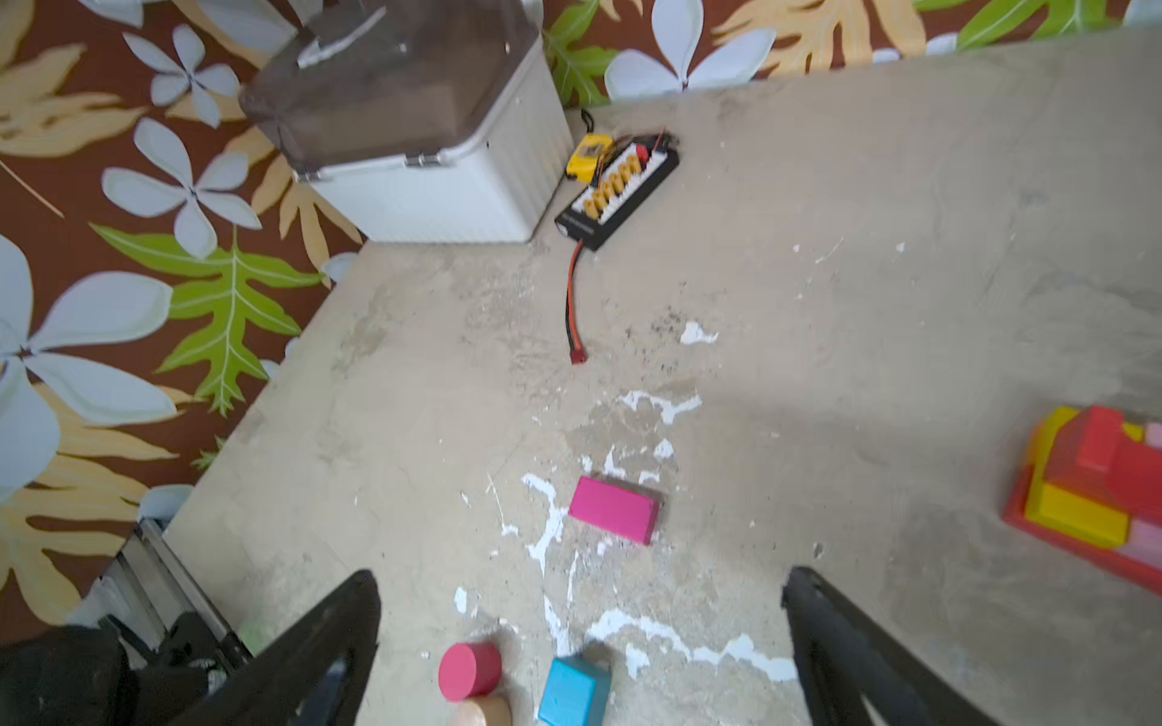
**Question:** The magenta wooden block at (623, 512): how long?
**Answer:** 6.1 cm

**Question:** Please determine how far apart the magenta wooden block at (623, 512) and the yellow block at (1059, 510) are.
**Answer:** 22.1 cm

